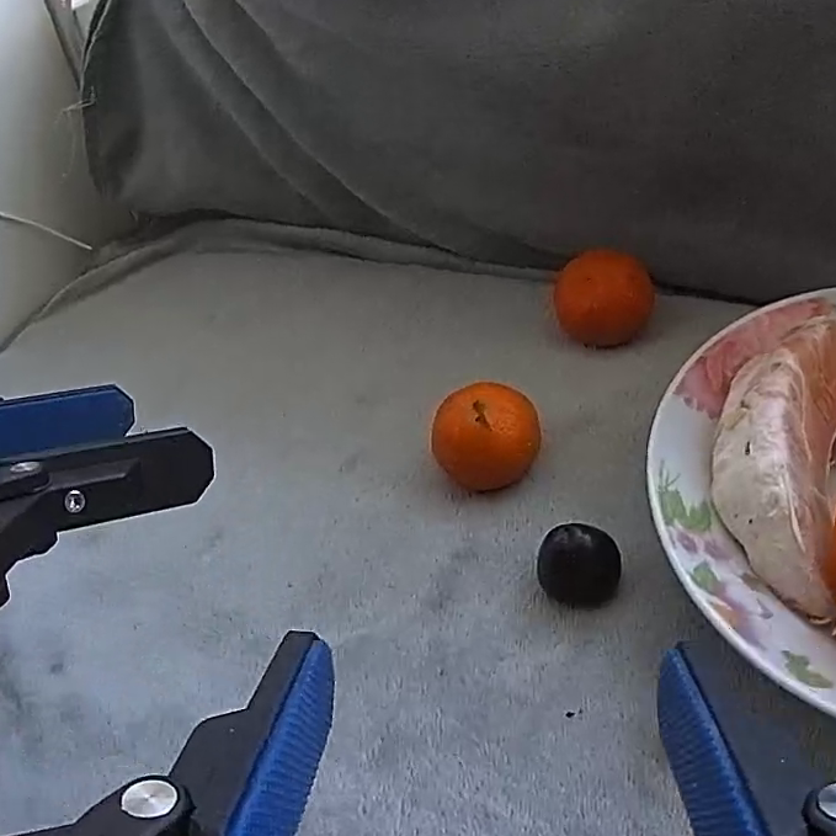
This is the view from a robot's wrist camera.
Point to the dark plum. Answer in JSON. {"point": [579, 565]}
